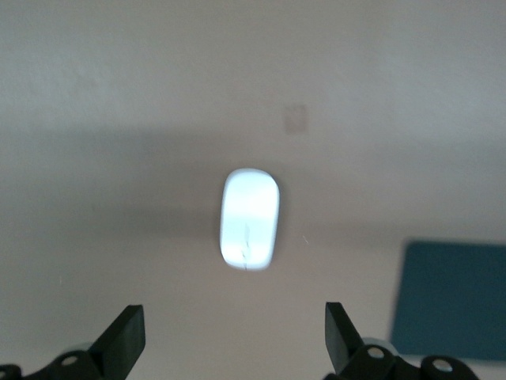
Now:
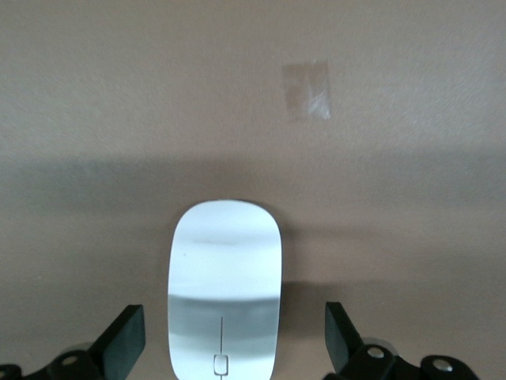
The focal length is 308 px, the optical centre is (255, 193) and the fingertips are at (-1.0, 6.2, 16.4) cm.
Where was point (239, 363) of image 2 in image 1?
[255, 246]
